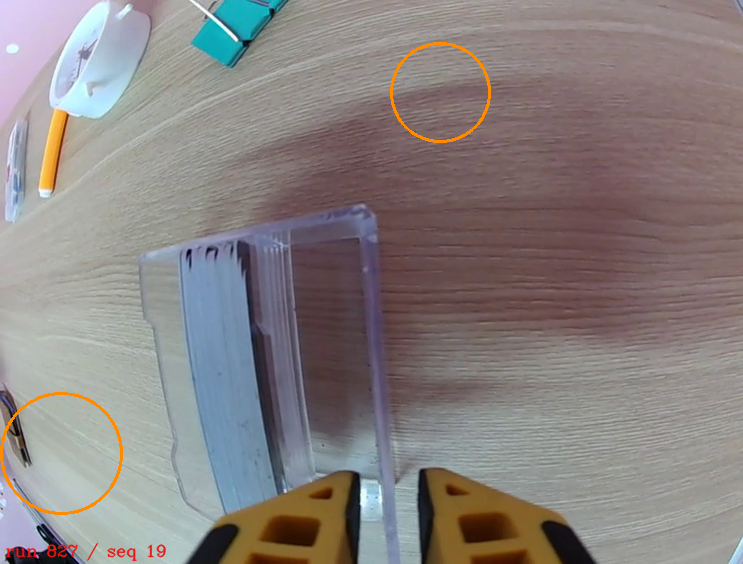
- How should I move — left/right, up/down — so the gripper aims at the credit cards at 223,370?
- Left: 4.3 centimetres, up: 2.6 centimetres.
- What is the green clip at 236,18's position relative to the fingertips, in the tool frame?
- Left: 7.3 centimetres, up: 13.7 centimetres, forward: 12.6 centimetres.
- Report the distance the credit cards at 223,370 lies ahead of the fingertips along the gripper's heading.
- About 1.4 centimetres.
